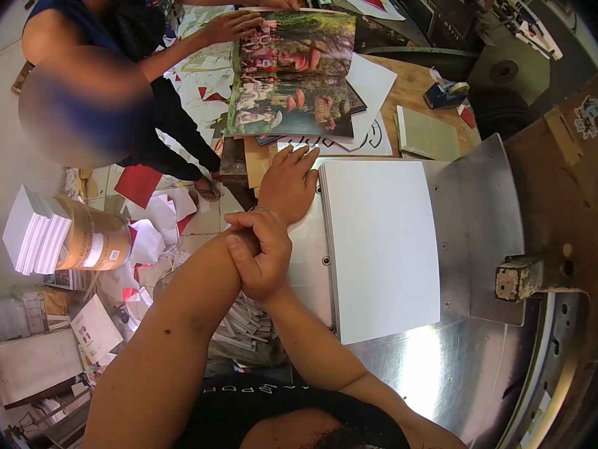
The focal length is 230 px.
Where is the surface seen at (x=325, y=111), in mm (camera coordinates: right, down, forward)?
(64, -265, 499)

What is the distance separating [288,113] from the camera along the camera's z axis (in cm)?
49.2

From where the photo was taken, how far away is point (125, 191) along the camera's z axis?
1.109m

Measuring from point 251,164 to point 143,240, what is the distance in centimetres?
96.0

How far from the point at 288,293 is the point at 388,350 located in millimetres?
248

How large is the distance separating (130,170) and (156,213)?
14.15 inches

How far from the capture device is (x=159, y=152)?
738mm

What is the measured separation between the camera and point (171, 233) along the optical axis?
1.103 metres

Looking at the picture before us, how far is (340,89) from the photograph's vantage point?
0.511 m

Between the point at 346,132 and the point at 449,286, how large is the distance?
1.385ft

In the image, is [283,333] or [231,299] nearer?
[231,299]

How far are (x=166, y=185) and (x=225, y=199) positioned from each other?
0.366 meters

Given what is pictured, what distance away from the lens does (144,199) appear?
1123 mm

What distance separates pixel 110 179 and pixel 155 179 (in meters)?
0.345

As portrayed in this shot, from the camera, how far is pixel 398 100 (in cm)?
54.4

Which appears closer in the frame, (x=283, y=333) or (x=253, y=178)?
(x=283, y=333)

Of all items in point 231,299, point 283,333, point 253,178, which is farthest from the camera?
point 253,178

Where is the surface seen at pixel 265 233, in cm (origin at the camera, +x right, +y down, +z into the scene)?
(-4.2, 1.2, 29.1)

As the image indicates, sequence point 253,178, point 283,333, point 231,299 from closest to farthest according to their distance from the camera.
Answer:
point 231,299 < point 283,333 < point 253,178

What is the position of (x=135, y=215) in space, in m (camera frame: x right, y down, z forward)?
(-0.945, -0.052, 1.095)

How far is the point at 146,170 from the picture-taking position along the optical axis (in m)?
1.152

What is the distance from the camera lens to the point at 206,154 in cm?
100.4
